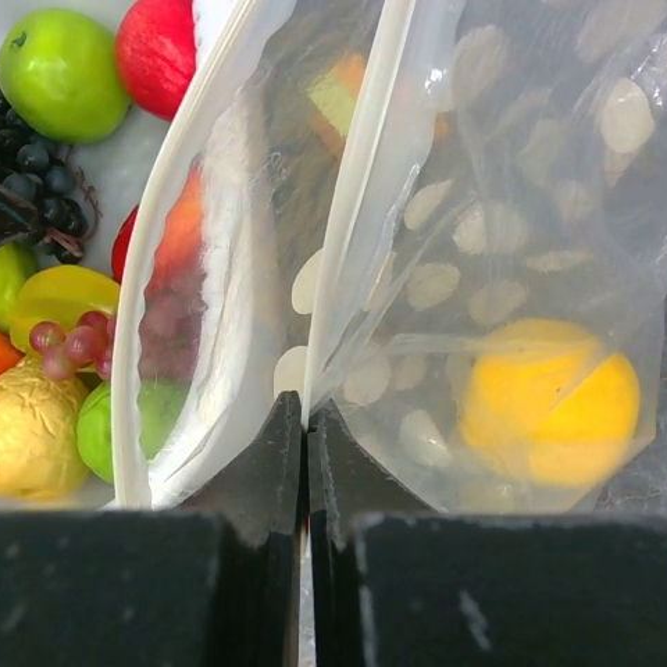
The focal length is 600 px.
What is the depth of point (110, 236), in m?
0.399
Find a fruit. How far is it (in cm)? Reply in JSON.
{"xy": [63, 91], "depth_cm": 35.7}
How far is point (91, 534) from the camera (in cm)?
3.3
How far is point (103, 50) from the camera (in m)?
0.365
